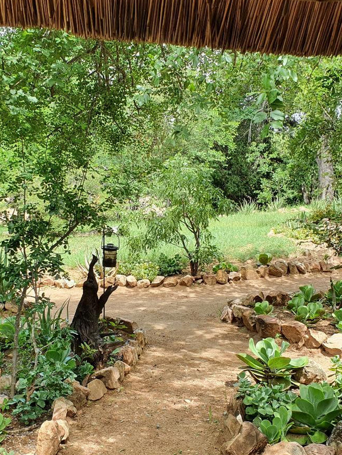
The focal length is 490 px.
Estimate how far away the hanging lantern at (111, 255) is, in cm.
727.0
